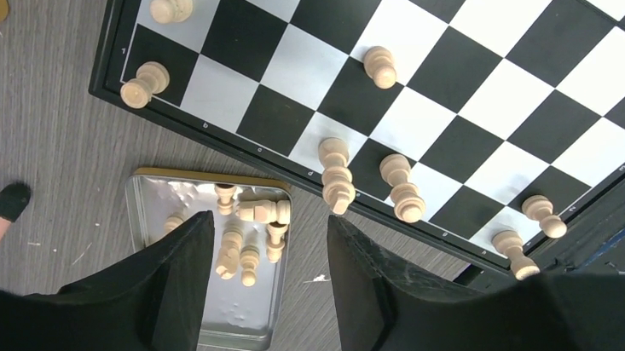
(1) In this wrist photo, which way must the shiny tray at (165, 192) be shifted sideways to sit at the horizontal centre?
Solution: right
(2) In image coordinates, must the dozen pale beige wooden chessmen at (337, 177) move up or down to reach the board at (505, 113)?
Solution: up
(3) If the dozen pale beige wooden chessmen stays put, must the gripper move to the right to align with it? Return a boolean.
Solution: true
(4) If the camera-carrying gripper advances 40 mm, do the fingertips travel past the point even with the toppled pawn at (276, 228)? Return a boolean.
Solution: false
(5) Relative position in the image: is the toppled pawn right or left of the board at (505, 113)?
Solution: left
